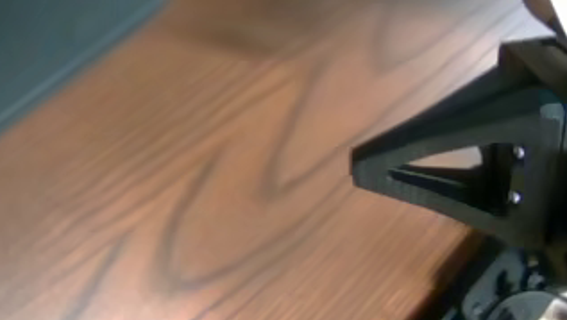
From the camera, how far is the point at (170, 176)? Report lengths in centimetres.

38.1

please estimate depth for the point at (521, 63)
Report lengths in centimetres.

26.9

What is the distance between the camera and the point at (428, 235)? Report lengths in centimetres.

49.3

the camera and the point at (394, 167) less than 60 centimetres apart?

Yes.

